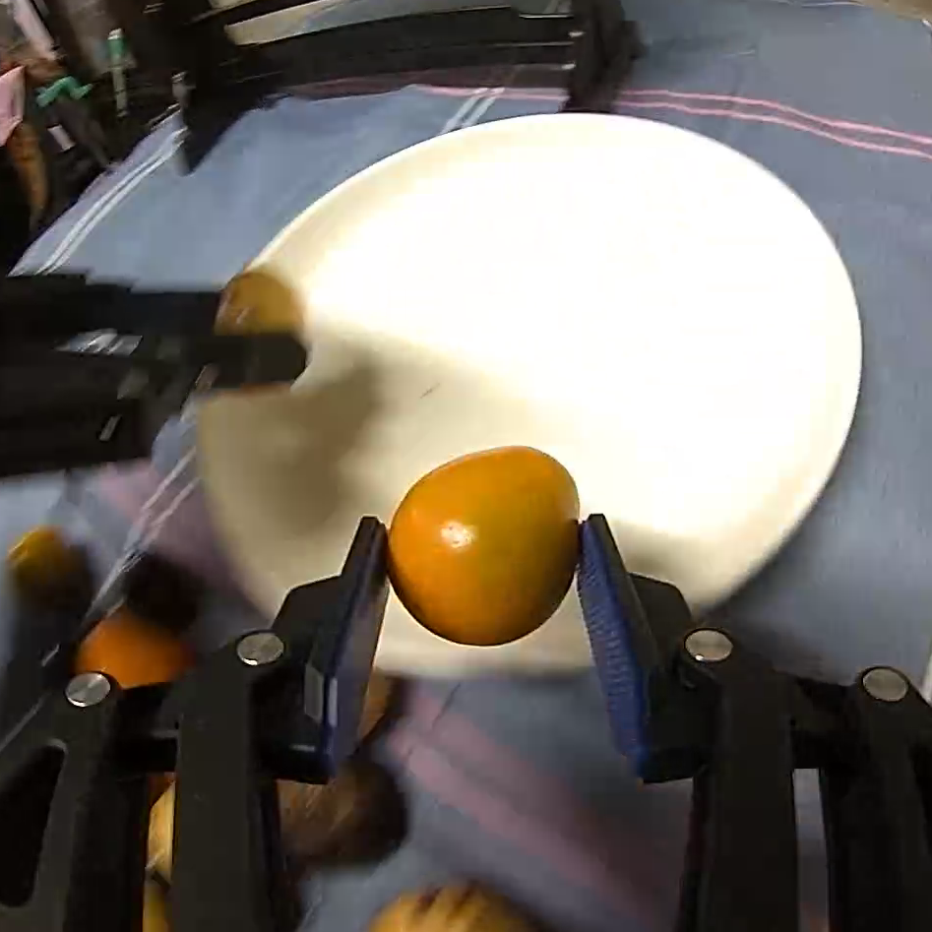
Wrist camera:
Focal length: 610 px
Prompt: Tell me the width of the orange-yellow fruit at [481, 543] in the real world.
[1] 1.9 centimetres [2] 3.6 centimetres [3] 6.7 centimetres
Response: 2

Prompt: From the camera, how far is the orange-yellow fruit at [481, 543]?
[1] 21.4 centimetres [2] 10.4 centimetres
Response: 2

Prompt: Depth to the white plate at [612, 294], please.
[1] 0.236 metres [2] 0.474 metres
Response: 1

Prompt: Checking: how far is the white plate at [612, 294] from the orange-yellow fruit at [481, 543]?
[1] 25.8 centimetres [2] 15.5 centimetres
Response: 2

